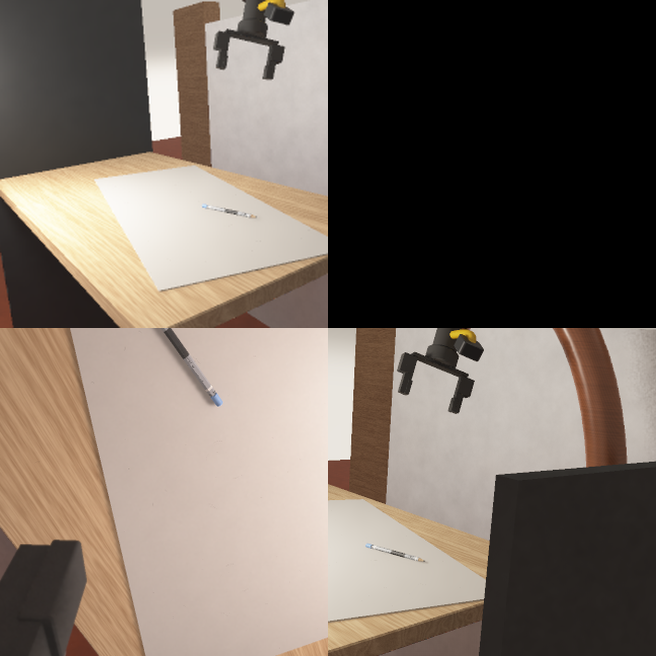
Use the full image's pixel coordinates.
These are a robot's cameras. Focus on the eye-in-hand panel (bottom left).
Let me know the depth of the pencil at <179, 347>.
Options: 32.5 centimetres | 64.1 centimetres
32.5 centimetres
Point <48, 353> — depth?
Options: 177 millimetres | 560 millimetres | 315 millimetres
315 millimetres
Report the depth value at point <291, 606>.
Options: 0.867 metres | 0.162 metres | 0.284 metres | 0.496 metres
0.496 metres
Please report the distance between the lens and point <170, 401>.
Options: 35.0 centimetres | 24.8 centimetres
35.0 centimetres
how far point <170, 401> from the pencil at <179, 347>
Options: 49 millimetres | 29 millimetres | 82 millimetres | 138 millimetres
49 millimetres
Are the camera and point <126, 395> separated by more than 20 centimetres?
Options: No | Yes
Yes
